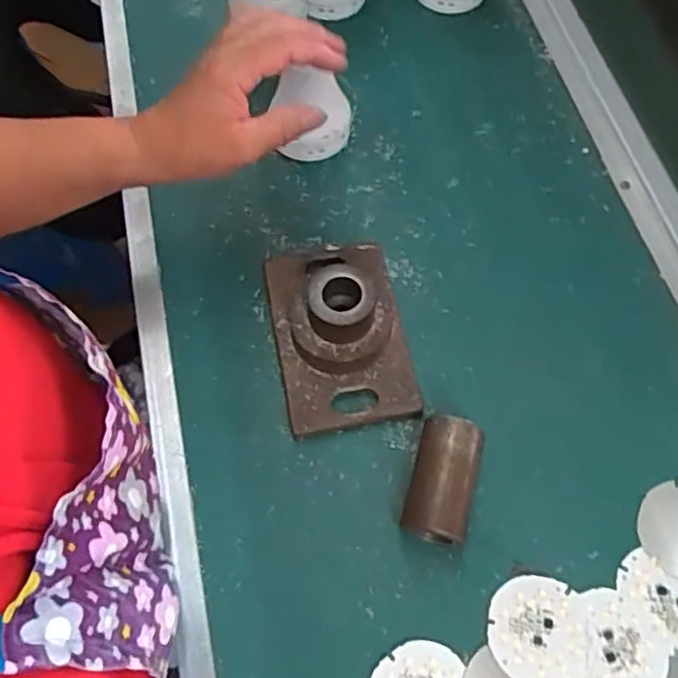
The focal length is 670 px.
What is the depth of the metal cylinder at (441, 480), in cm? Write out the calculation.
Opposite edges: (456, 416), (430, 541)
Physical size: about 7.8 cm
Size in the image = sqrt((456 - 430)^2 + (541 - 416)^2) = 128 px
Distance = focal length * physical size / size in the image = 670 * 7.8 / 128 = 40.8 cm
